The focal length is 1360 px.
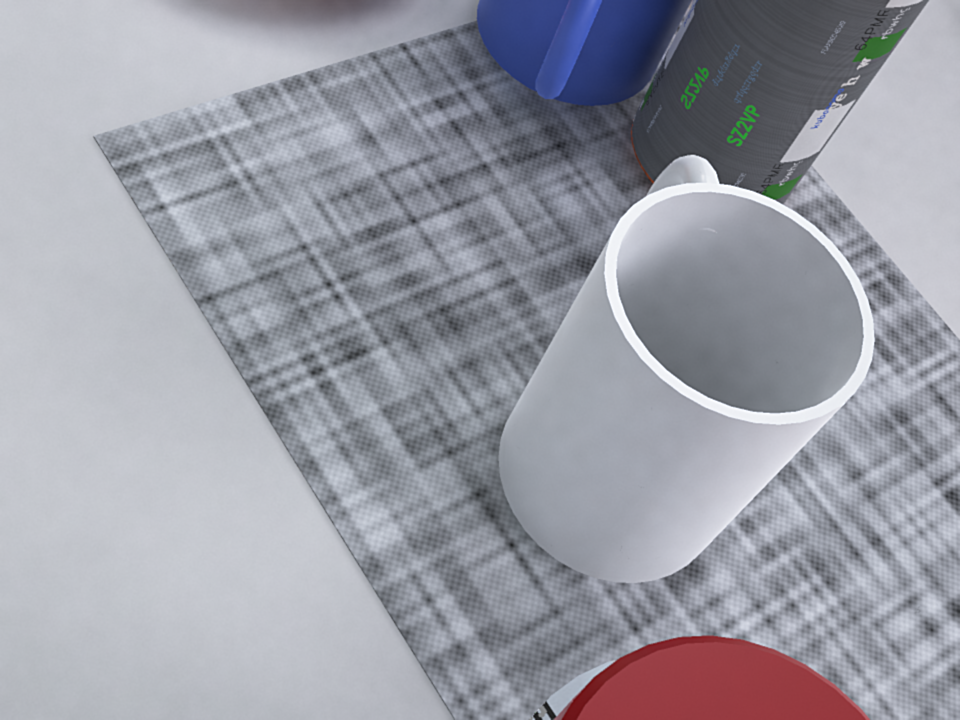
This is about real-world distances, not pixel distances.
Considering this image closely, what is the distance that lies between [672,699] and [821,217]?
1.051 feet

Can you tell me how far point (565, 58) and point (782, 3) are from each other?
0.239ft

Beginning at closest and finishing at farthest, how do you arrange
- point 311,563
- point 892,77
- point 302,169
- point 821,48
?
point 311,563 → point 821,48 → point 302,169 → point 892,77

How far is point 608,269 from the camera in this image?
344 millimetres

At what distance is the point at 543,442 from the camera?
0.388 meters

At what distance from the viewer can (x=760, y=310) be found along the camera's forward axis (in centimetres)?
39.8

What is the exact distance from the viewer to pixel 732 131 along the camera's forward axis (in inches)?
18.18

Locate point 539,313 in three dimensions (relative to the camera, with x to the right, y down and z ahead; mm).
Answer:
(20, -16, 460)

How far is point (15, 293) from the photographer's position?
1.358 feet

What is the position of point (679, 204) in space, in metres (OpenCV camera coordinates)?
(0.054, -0.042, 0.369)

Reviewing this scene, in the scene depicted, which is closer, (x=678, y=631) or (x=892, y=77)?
(x=678, y=631)

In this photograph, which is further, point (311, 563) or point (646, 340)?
point (646, 340)

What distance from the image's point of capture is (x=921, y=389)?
0.486m

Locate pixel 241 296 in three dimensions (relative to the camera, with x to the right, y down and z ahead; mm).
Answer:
(-76, -20, 433)

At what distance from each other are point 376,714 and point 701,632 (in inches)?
4.10

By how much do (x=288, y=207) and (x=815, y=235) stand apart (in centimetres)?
17.9

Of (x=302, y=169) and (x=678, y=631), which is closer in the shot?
(x=678, y=631)

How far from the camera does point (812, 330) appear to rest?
38.2 centimetres

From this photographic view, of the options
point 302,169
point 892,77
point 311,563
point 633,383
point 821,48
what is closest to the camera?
point 633,383

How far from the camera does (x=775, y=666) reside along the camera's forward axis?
24.4 cm

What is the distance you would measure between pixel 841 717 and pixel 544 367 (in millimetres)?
166

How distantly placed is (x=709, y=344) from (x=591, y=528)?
0.238ft

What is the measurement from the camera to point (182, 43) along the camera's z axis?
48.3cm
